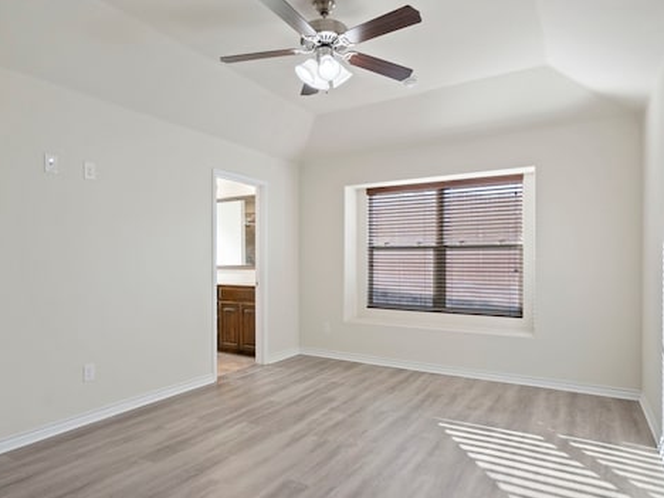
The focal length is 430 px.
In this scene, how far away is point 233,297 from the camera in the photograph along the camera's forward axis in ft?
18.5

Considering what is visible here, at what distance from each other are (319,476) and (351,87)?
10.4ft

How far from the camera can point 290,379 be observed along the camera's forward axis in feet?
14.5

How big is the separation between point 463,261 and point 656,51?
270cm

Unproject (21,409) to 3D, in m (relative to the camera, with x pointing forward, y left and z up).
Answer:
(2.85, 2.06, -1.07)

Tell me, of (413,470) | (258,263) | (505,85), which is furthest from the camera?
(258,263)

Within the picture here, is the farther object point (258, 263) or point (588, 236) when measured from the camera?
point (258, 263)

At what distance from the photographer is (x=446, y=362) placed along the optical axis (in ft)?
15.3

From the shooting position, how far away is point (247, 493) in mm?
2298

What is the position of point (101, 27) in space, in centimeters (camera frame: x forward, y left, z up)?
(282, 149, 143)

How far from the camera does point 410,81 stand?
293cm

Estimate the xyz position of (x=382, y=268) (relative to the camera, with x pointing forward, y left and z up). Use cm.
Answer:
(549, -64, -25)

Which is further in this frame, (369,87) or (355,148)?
(355,148)

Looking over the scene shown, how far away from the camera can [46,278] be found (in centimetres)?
300

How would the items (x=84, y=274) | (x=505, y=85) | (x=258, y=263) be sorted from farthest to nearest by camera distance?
(x=258, y=263)
(x=505, y=85)
(x=84, y=274)

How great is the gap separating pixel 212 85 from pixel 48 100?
4.03ft

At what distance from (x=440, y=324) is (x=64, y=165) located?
3980 mm

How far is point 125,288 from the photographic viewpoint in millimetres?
3545

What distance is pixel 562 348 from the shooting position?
4081 millimetres

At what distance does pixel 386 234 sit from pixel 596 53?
2.98 metres

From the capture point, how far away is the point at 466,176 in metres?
4.73

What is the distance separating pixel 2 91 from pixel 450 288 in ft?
14.4

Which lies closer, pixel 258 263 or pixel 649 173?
pixel 649 173
